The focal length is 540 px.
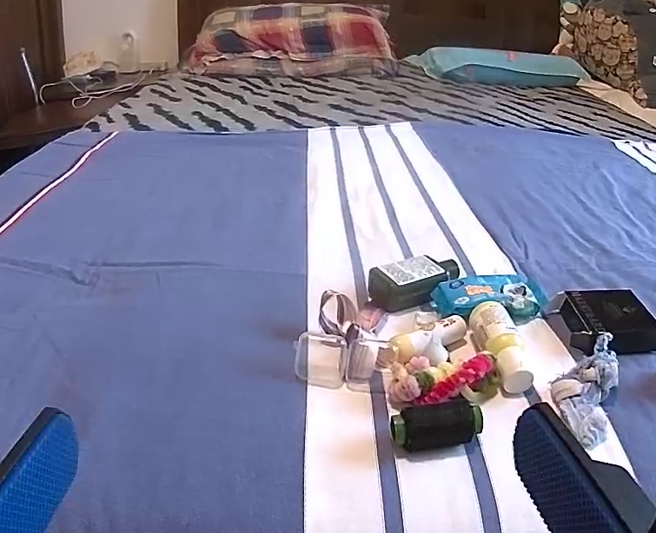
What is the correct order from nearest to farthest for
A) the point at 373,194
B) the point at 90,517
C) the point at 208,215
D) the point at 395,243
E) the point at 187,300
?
the point at 90,517, the point at 187,300, the point at 395,243, the point at 208,215, the point at 373,194

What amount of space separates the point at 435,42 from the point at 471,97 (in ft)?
2.205

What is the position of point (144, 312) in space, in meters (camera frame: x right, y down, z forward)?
(-0.157, 0.040, 0.441)

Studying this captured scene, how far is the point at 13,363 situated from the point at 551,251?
0.530m

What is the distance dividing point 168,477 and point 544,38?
211.8 cm

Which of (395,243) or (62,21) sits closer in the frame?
(395,243)

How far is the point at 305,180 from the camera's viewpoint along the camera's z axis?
2.439 ft

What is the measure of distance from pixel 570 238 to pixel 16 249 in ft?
2.085

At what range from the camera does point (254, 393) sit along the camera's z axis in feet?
1.170

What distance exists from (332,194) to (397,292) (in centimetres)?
28.6

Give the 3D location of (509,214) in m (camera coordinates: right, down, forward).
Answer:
(0.224, -0.063, 0.631)

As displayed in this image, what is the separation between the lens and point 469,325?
424 millimetres

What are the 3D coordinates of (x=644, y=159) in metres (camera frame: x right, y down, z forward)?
(0.646, -0.215, 0.938)

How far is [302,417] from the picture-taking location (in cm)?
33.7

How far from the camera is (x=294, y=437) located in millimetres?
321

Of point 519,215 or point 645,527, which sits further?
point 519,215

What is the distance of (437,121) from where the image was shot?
1.087 m

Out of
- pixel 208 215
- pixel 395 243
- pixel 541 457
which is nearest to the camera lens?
pixel 541 457

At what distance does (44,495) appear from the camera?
0.086 metres

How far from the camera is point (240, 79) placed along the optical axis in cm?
156.9

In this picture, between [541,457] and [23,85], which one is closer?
[541,457]

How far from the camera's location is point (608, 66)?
1609 mm

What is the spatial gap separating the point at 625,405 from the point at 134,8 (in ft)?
7.171
